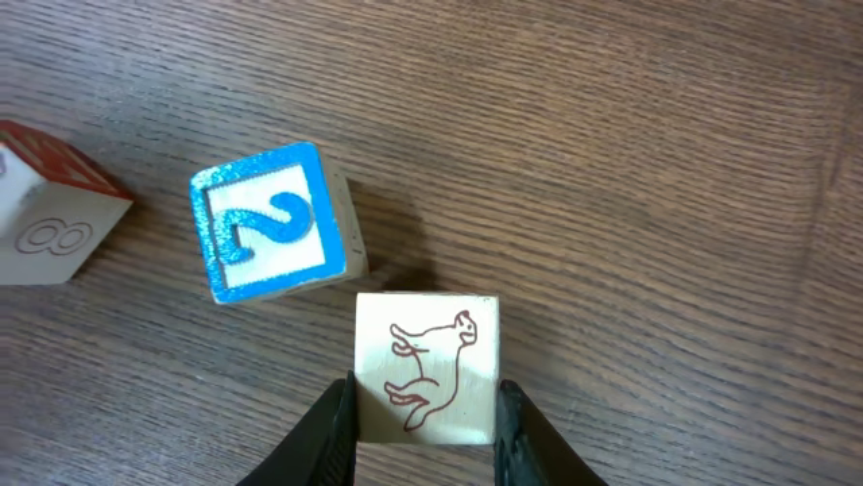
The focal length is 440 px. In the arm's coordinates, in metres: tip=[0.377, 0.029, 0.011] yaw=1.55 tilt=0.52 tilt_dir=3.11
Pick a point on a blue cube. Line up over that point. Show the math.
Blue cube: pixel (266, 223)
Where the gripper would land: (426, 402)
Error right in the image ≈ -0.034 m
Error up in the image ≈ 0.038 m
Image right, in the arm's axes = (cos(yaw), sin(yaw)) = (cos(1.55), sin(1.55)) = (0.021, 1.000)
Image up, in the arm's axes = (-sin(yaw), cos(yaw)) = (-1.000, 0.021)
Move = error right × image right + error up × image up = -0.034 × (0.021, 1.000) + 0.038 × (-1.000, 0.021) = (-0.039, -0.033) m
Target = tip + move = (0.377, 0.029) + (-0.039, -0.033) = (0.338, -0.004) m
Length of the move = √((-0.039)² + (-0.033)²) = 0.051 m
Already lined up (within 0.02 m)? 0.051 ≥ 0.02, so no
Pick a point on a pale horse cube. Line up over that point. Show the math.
Pale horse cube: pixel (426, 369)
Where the gripper would land: (426, 402)
Error right in the image ≈ 0.000 m
Error up in the image ≈ 0.008 m
Image right, in the arm's axes = (cos(yaw), sin(yaw)) = (cos(1.55), sin(1.55)) = (0.021, 1.000)
Image up, in the arm's axes = (-sin(yaw), cos(yaw)) = (-1.000, 0.021)
Move = error right × image right + error up × image up = 0.000 × (0.021, 1.000) + 0.008 × (-1.000, 0.021) = (-0.008, 0.000) m
Target = tip + move = (0.377, 0.029) + (-0.008, 0.000) = (0.369, 0.029) m
Length of the move = √((-0.008)² + 0.000²) = 0.008 m
Already lined up (within 0.02 m)? 0.008 < 0.02, so yes
